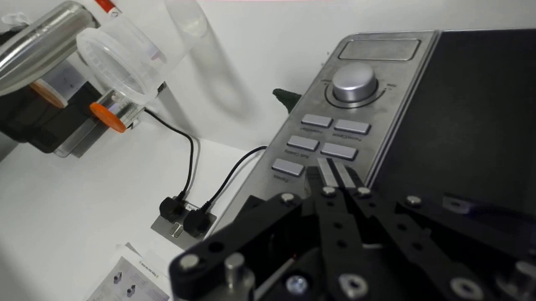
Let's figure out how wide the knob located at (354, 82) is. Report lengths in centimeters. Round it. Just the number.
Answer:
3
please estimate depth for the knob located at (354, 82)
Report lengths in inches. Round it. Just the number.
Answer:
8
